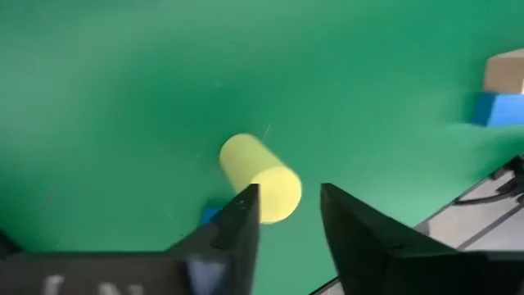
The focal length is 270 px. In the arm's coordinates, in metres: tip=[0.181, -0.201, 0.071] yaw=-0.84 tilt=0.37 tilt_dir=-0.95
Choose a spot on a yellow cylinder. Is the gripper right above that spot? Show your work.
Yellow cylinder: pixel (261, 177)
Going straight down, the gripper lands at: (276, 182)
Offset right in the picture ≈ -0.007 m
Offset up in the picture ≈ 0.003 m
Picture right, in the arm's axes = (cos(yaw), sin(yaw)) = (cos(-0.84), sin(-0.84)) = (0.667, -0.745)
Picture up, in the arm's axes = (-sin(yaw), cos(yaw)) = (0.745, 0.667)
Move = offset right × picture right + offset up × picture up = -0.007 × (0.667, -0.745) + 0.003 × (0.745, 0.667) = (-0.002, 0.007) m
New position = tip + move = (0.181, -0.201) + (-0.002, 0.007) = (0.179, -0.194) m
Length of the move = √((-0.002)² + 0.007²) = 0.007 m
Lined up (within 0.02 m)? 0.007 < 0.02, so yes
